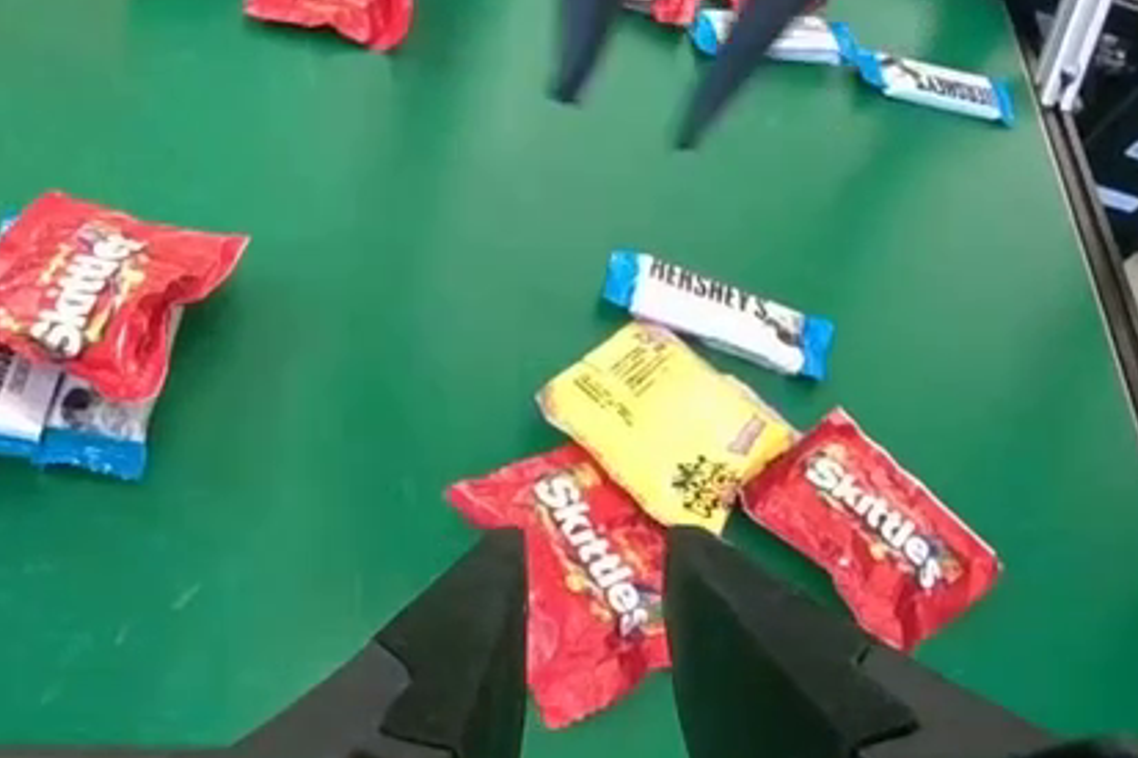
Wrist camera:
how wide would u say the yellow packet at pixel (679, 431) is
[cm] 7.1 cm
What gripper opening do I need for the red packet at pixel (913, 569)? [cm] 8.1 cm
